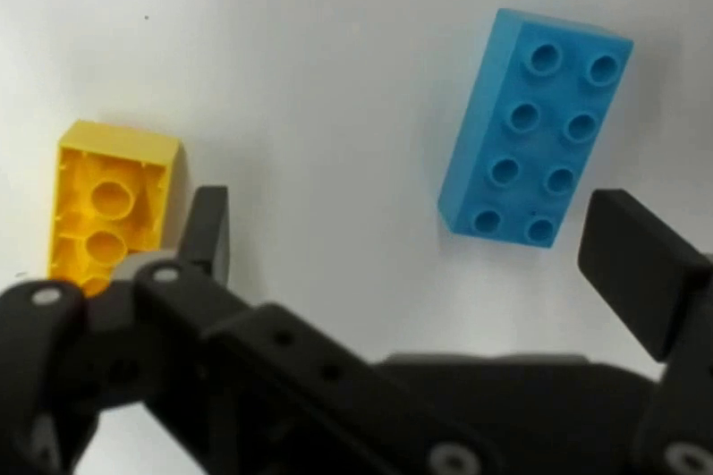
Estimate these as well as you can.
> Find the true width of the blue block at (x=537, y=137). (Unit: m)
0.034
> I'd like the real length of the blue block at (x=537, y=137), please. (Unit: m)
0.061
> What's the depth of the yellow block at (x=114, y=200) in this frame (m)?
0.190
